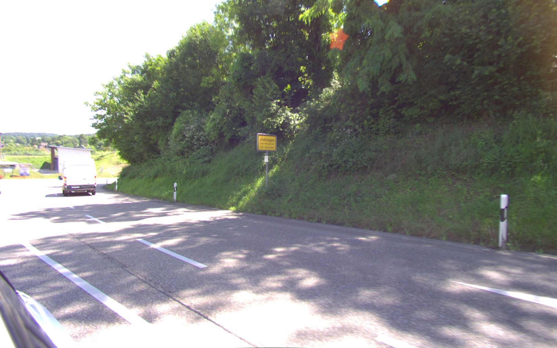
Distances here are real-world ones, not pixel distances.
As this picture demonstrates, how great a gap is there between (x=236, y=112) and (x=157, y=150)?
1350cm

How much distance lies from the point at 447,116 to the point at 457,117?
14.3 inches

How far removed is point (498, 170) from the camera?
23.9 feet

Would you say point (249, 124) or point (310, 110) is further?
point (249, 124)

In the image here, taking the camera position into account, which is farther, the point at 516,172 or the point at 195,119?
the point at 195,119

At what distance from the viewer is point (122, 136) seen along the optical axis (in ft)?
129

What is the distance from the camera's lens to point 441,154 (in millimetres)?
8519

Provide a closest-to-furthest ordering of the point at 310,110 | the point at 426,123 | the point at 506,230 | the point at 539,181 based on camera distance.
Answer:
the point at 506,230 → the point at 539,181 → the point at 426,123 → the point at 310,110

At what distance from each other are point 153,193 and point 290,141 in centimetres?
1137

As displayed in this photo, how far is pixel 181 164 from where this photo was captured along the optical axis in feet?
68.2

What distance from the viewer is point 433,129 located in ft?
32.0

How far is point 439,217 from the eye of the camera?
22.9 ft

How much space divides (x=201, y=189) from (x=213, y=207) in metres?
3.15

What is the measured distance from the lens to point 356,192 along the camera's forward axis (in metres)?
9.25

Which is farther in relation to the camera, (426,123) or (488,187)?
(426,123)

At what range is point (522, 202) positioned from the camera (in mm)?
6345

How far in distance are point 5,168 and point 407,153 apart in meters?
73.7

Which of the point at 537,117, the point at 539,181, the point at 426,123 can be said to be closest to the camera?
the point at 539,181

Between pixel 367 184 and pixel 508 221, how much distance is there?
426 cm

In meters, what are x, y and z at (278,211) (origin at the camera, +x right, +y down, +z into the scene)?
(0.17, 1.40, 10.73)

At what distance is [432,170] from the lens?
27.7 ft

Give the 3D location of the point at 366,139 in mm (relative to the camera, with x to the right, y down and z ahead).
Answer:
(3505, -1216, 10938)

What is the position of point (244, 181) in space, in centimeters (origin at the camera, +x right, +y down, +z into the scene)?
(-144, 42, 1385)
